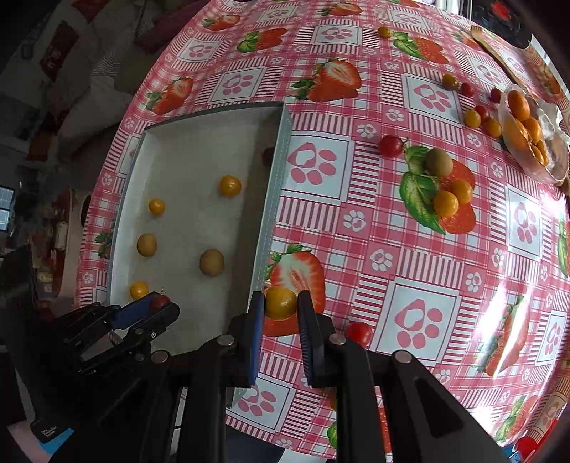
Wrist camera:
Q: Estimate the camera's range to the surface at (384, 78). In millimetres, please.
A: Around 181 mm
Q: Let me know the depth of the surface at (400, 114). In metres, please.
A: Around 0.174 m
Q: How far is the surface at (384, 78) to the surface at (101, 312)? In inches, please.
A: Around 15.1 in
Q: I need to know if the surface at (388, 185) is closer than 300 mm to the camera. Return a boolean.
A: True
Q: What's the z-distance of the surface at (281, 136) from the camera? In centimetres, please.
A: Around 17.5 cm
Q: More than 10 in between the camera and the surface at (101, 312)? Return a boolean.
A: False
